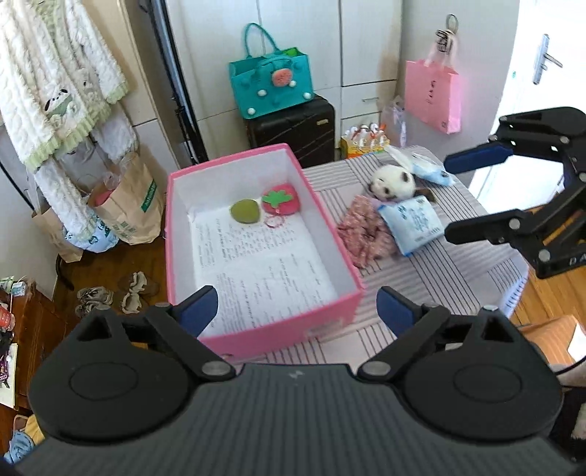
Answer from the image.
Operator: How much further from the camera does the spot at x=312, y=121 appear to be than the spot at x=353, y=174? (Unit: cm)
Robot: 47.7 cm
Operator: Tell me the distance from the viewpoint to the spot at x=527, y=237. (Unit: cm)
Robot: 11.0 cm
Operator: distance from the spot at x=527, y=237 to the spot at x=353, y=174? (Unit: cm)
Robot: 45.2 cm
Operator: whether the spot at x=328, y=167 is farther from the viewer than the spot at x=347, y=350
Reply YES or NO.
Robot: YES
